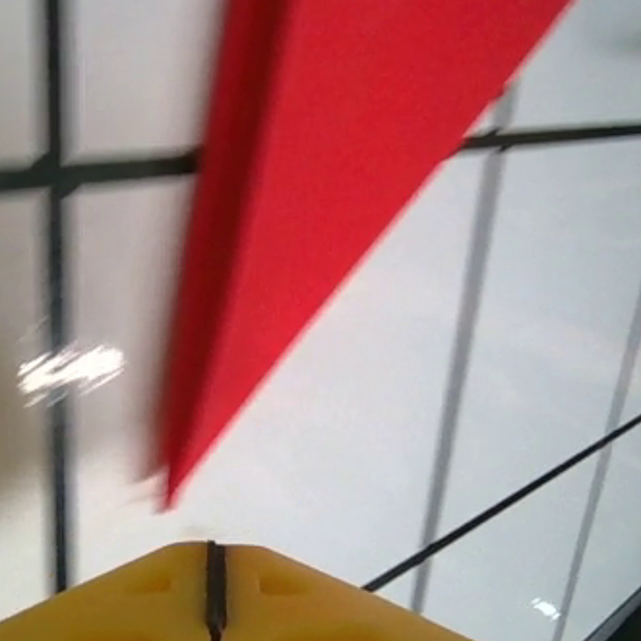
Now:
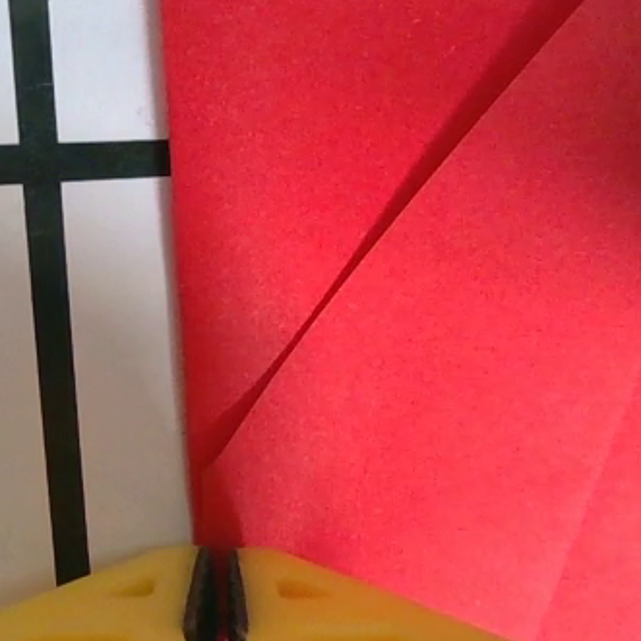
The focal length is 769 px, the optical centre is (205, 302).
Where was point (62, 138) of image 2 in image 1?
moved
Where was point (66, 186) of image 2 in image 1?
moved
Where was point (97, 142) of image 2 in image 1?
moved
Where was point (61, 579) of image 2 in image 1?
on the gripper
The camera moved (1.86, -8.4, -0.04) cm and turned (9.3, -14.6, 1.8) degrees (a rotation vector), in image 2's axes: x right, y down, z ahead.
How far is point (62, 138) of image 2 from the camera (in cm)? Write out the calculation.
Same point in image 1: it moved, so can't triangulate
Estimated depth ≈ 8.0 cm
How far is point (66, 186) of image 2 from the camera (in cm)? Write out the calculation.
Same point in image 1: it moved, so can't triangulate
Estimated depth ≈ 8.1 cm
